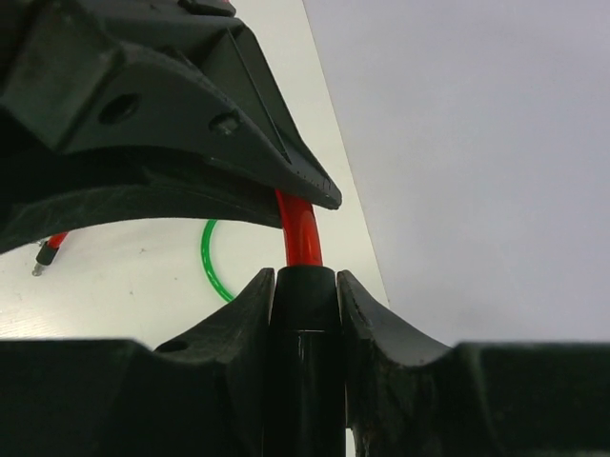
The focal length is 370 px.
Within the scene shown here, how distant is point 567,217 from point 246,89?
504mm

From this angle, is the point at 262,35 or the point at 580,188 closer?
the point at 580,188

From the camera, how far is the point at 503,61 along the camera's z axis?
1.634 feet

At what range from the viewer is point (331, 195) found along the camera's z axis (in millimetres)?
152

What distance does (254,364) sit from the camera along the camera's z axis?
0.279 ft

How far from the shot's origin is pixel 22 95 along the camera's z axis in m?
0.061

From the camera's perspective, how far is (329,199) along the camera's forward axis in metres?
0.152

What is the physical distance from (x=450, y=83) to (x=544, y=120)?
0.151m

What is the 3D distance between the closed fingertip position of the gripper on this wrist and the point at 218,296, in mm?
455

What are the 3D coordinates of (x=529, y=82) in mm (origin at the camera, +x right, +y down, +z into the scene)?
(287, -196, 479)

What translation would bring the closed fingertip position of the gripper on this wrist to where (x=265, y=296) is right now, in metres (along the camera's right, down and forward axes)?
(-0.012, 0.001, -0.036)

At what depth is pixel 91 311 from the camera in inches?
18.82

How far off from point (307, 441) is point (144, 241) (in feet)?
1.606

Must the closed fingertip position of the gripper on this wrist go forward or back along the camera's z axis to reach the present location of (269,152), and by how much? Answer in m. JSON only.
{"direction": "back", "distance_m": 0.039}

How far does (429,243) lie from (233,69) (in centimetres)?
59.6

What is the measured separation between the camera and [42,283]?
0.456m

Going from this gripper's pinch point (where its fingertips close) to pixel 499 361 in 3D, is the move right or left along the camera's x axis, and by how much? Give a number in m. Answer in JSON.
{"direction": "right", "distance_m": 0.018}

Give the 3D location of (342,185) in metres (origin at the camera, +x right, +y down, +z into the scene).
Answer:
(0.069, -0.097, 0.758)

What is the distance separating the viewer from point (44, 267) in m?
0.459

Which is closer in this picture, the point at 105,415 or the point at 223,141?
the point at 105,415

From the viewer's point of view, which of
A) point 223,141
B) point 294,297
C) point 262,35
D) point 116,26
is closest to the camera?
point 116,26

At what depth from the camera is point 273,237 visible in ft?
2.123

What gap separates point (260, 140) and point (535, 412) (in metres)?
0.089

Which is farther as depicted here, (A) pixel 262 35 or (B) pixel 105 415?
(A) pixel 262 35

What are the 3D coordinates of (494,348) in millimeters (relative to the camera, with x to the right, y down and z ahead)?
(17, 11, 34)

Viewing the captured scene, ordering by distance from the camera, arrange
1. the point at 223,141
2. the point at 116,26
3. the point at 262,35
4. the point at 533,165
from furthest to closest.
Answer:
the point at 262,35, the point at 533,165, the point at 223,141, the point at 116,26
